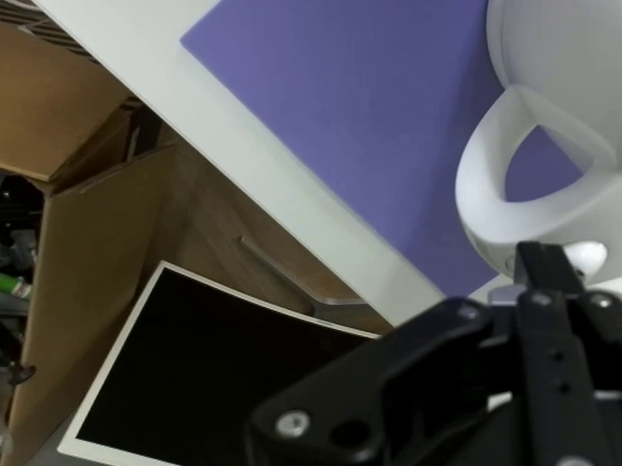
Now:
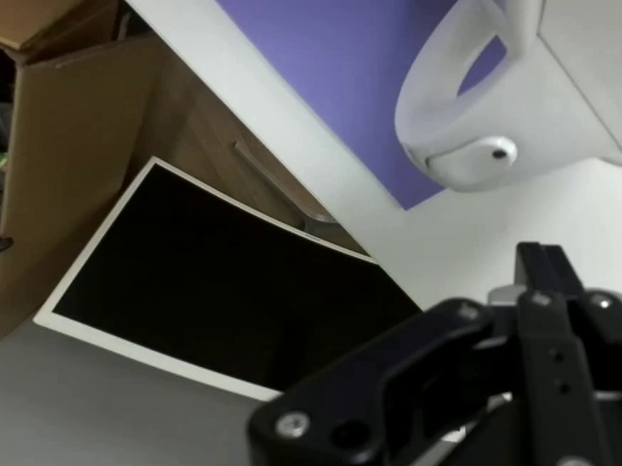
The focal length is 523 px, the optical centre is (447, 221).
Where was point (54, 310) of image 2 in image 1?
[78, 436]
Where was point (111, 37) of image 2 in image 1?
[123, 157]
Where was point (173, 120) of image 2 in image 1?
[178, 221]
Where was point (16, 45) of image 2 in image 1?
[44, 177]
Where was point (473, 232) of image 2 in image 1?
hidden
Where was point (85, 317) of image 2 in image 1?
[109, 437]
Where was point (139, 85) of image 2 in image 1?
[152, 196]
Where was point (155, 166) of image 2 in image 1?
[165, 270]
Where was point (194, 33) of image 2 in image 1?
[249, 165]
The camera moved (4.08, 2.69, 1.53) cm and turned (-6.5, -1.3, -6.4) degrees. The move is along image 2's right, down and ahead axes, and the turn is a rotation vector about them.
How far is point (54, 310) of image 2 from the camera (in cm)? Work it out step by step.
Match in image 1: (78, 436)
Lens distortion: small
With the camera's turn undone = (78, 436) rotated by (6.5, 1.3, 6.4) degrees = (90, 328)
Parallax in x = 90 - 54 = 36 px
Pixels from centre = 90 - 447 = -357 px
Depth = (focal length · move right - pixels from centre · move ahead) / parallax = (523 · 4.08 - (-357) · 1.53) / 36 = (2133.84 - (-546.21)) / 36 = 2680.05 / 36 = 74.4 cm
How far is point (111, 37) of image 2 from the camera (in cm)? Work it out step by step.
Match in image 1: (123, 157)
Lens distortion: small
With the camera's turn undone = (123, 157) rotated by (6.5, 1.3, 6.4) degrees = (144, 61)
Parallax in x = 144 - 111 = 33 px
Pixels from centre = 144 - 447 = -303 px
Depth = (focal length · move right - pixels from centre · move ahead) / parallax = (523 · 4.08 - (-303) · 1.53) / 33 = (2133.84 - (-463.59)) / 33 = 2597.43 / 33 = 78.7 cm
